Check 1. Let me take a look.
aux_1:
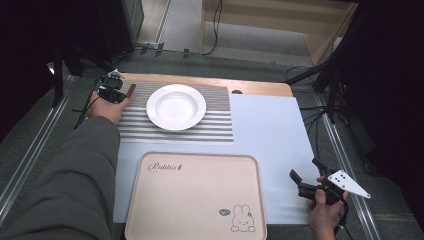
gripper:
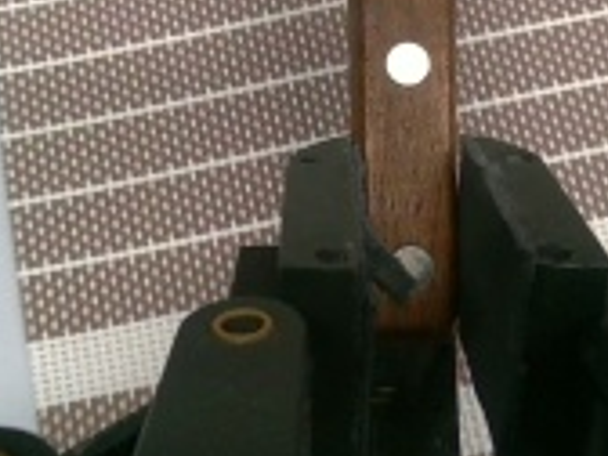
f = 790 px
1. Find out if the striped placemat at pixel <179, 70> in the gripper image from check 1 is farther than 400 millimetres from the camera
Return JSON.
{"value": false}
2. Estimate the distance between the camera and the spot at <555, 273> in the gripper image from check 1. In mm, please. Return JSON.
{"value_mm": 74}
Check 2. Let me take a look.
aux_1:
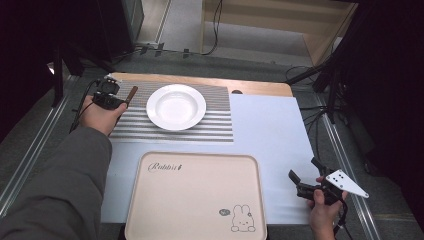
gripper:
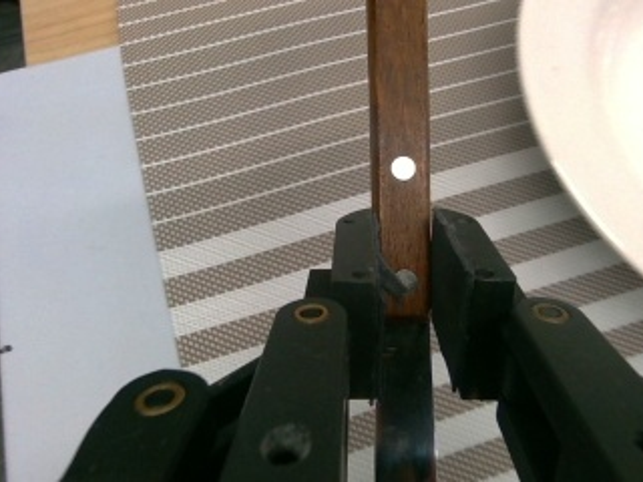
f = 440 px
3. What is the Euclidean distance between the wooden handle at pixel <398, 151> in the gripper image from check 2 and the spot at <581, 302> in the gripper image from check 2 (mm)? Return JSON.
{"value_mm": 112}
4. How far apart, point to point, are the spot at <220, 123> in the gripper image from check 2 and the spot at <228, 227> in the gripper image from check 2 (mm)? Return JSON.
{"value_mm": 47}
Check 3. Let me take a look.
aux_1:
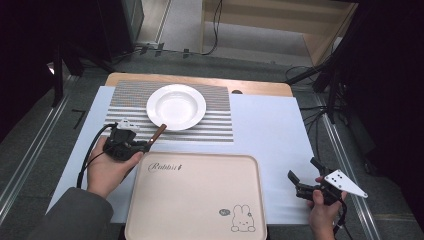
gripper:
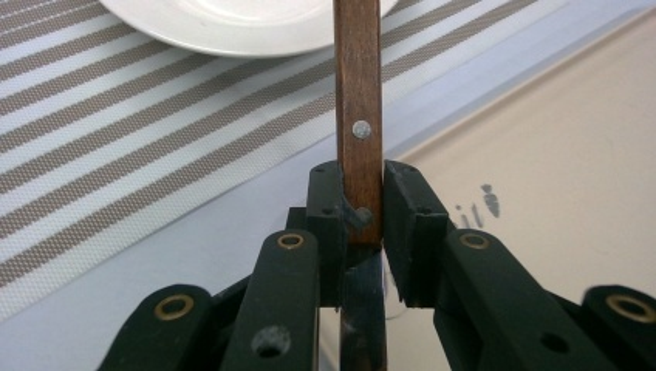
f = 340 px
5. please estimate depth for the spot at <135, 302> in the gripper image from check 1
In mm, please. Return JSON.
{"value_mm": 139}
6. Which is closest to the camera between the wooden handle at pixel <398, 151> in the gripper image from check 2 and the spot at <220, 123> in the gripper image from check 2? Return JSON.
{"value": "wooden handle at pixel <398, 151> in the gripper image from check 2"}
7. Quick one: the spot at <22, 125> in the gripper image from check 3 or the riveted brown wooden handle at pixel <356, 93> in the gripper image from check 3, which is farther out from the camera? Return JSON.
{"value": "spot at <22, 125> in the gripper image from check 3"}
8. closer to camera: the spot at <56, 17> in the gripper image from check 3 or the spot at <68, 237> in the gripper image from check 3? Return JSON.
{"value": "spot at <68, 237> in the gripper image from check 3"}
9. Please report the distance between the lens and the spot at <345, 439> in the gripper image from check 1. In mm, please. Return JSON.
{"value_mm": 78}
